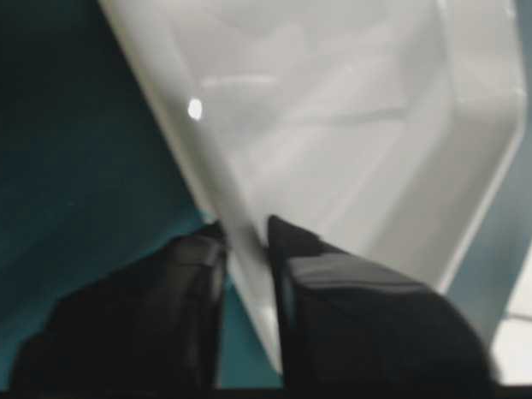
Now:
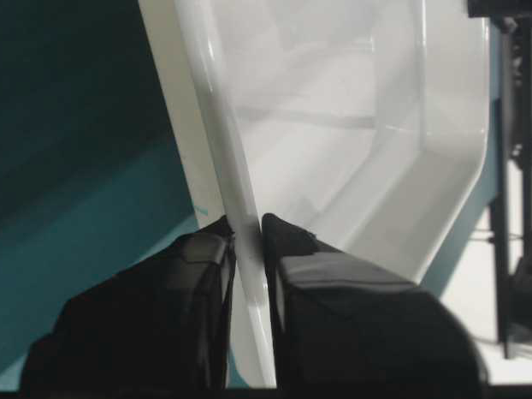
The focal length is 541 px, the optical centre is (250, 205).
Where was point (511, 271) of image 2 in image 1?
out of view
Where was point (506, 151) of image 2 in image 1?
out of view
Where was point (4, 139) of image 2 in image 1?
[81, 133]
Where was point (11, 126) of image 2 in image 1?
[87, 117]
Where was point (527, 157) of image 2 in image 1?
out of view
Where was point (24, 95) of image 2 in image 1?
[98, 83]
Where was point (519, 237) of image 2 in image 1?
out of view
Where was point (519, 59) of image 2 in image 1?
out of view
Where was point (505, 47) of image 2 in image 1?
out of view
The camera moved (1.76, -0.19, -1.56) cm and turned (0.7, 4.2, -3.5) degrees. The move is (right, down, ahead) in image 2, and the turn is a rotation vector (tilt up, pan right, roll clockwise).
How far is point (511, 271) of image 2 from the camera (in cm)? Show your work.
Match in image 1: out of view, so can't triangulate
Depth by eye ≈ 74.7 cm
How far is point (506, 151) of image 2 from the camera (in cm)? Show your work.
Match in image 1: out of view, so can't triangulate
Depth by eye ≈ 67.0 cm
